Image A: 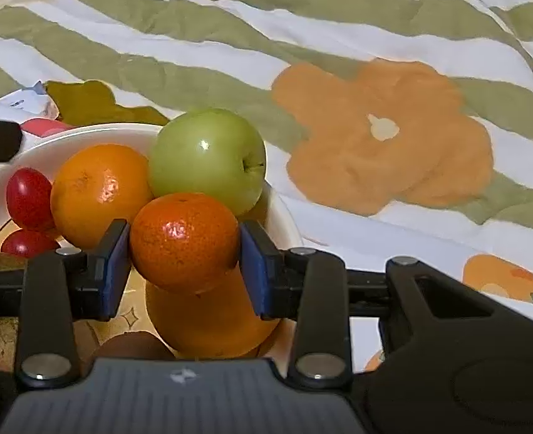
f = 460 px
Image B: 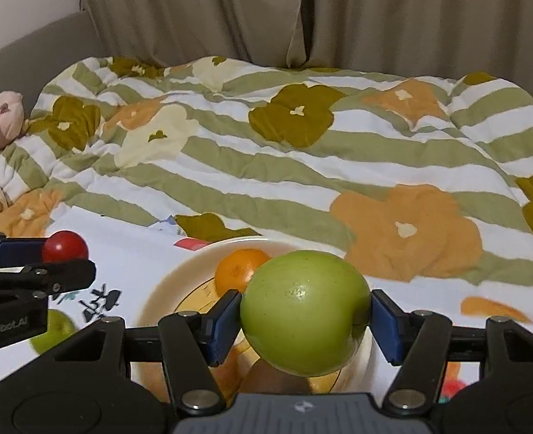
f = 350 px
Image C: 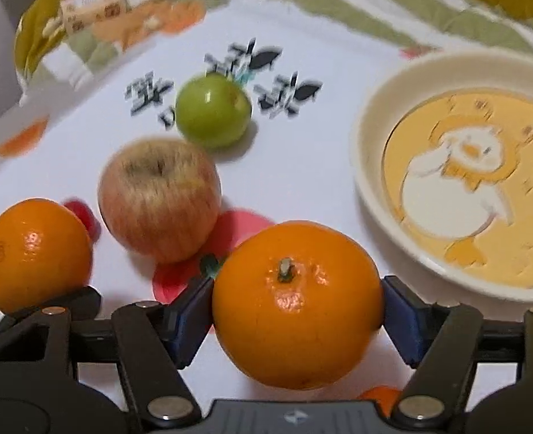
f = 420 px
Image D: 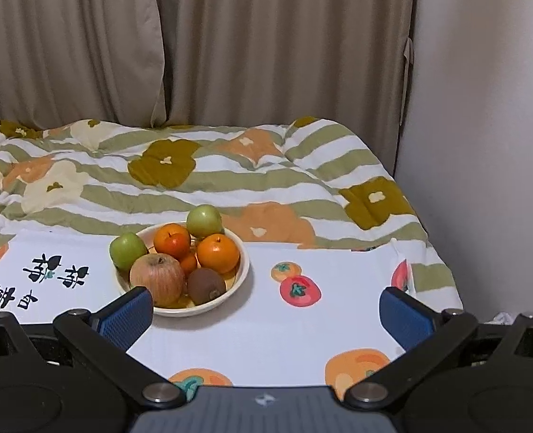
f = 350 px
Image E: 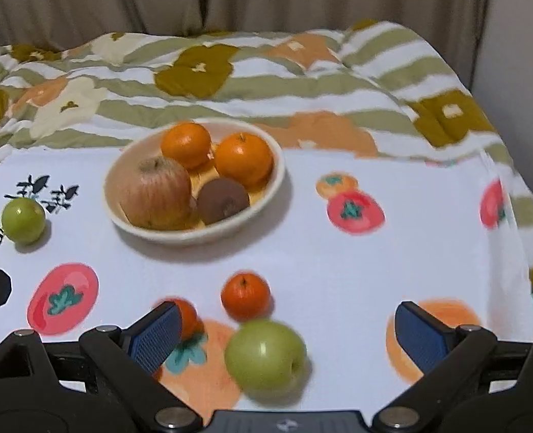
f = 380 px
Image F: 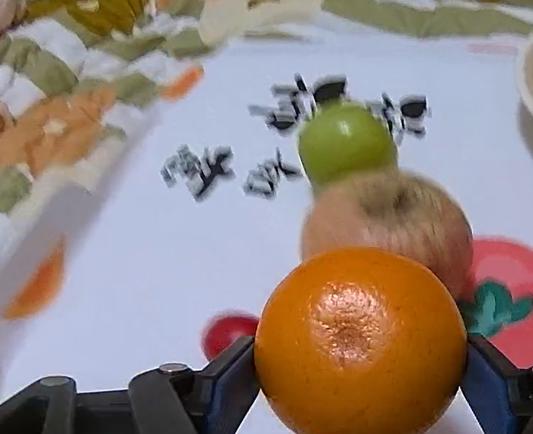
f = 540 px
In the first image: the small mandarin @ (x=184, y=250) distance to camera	0.126 metres
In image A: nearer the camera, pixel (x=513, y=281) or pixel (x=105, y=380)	pixel (x=105, y=380)
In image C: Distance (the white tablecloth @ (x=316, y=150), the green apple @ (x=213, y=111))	0.075 metres
